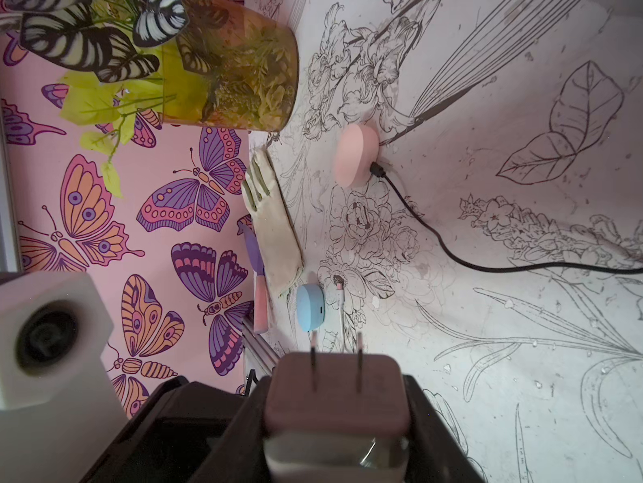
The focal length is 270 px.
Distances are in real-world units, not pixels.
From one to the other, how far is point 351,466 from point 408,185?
20.4cm

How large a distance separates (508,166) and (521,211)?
0.03 m

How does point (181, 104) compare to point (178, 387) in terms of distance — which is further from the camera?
point (181, 104)

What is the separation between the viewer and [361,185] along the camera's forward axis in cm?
27.5

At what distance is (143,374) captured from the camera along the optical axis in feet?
2.02

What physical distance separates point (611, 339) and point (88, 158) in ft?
2.37

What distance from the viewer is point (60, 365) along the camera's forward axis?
9.8 cm

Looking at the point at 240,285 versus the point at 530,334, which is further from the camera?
the point at 240,285

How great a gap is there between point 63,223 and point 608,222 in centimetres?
72.2

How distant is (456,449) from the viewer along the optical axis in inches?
2.49

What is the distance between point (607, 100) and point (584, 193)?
4.3cm

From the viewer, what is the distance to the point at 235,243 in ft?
2.24

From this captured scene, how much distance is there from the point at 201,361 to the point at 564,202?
0.74 meters

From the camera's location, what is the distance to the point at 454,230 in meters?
0.20

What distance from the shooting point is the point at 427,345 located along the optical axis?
23.3cm

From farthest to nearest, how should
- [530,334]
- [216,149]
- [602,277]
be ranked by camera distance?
[216,149] → [530,334] → [602,277]

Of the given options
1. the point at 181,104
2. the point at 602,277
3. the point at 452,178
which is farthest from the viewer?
the point at 181,104

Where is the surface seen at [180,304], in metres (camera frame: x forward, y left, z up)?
(0.636, 0.315, -0.130)

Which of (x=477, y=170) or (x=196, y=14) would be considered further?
(x=196, y=14)

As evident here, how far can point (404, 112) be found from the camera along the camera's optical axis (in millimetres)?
234

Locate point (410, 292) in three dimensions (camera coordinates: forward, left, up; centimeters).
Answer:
(24.4, -8.1, -4.2)

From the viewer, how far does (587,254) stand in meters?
0.14

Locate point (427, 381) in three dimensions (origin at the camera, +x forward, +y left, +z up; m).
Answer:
(0.236, -0.093, -0.113)
